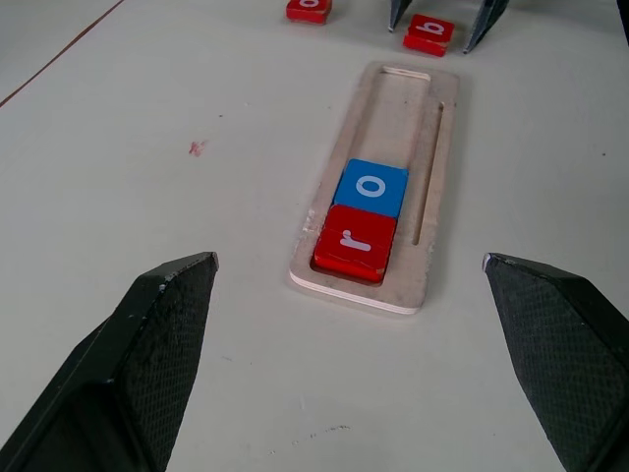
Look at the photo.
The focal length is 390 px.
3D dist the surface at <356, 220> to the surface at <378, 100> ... 9.4 cm
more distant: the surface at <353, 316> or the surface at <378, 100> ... the surface at <378, 100>
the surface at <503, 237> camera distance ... 17.8 cm
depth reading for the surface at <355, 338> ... 15.5 cm
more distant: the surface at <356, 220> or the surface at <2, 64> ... the surface at <2, 64>
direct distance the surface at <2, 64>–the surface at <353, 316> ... 27.8 cm
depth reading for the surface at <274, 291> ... 16.5 cm
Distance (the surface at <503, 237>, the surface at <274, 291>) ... 10.7 cm
